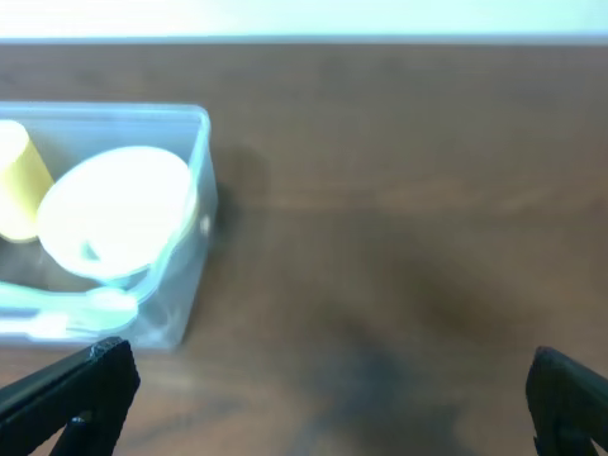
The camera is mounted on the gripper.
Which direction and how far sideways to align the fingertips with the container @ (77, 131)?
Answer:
Left 21.6 centimetres.
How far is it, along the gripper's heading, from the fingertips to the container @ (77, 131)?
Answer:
28.2 centimetres.
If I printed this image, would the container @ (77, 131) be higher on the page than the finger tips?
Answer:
Yes.
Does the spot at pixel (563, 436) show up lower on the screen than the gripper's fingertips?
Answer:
Yes.
